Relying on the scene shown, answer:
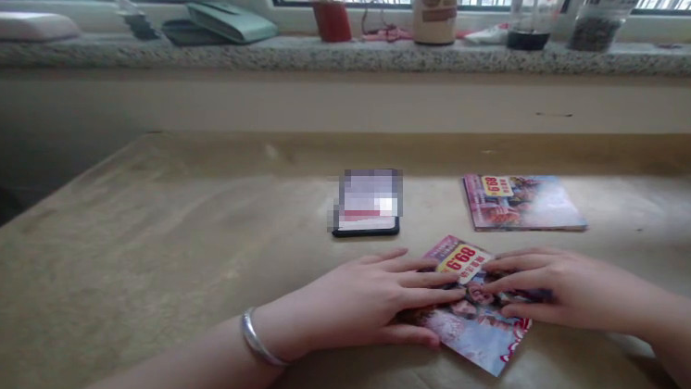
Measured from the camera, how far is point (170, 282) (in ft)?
1.140

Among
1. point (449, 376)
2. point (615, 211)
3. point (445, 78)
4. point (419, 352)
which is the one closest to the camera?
point (449, 376)

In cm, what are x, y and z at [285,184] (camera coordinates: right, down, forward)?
(-7.9, -1.4, 47.8)

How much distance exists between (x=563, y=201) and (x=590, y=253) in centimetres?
11.6

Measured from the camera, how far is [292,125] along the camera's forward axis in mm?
649

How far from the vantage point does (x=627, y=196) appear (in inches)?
13.09

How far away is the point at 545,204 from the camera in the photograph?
345 mm

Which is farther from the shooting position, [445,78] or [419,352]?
[445,78]

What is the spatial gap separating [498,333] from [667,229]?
289mm

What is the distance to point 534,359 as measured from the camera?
18.3 cm

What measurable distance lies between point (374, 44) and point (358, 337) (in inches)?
20.77

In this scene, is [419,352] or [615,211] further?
[615,211]

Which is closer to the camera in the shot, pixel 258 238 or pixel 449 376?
pixel 449 376

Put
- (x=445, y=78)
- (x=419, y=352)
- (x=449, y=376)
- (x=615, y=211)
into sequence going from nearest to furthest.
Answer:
(x=449, y=376) < (x=419, y=352) < (x=615, y=211) < (x=445, y=78)

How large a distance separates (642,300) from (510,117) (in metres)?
0.487

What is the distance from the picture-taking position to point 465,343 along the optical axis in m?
0.202

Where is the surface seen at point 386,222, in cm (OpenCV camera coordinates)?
(4.8, 4.4, 35.8)

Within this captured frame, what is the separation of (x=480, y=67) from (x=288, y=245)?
1.411 ft

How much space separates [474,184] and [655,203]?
0.252 metres

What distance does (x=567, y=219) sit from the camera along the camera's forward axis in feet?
1.031

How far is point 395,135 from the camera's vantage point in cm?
57.8

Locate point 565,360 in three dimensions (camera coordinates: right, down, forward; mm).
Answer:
(172, 177, 175)

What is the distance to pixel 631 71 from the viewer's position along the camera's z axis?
1.314 feet
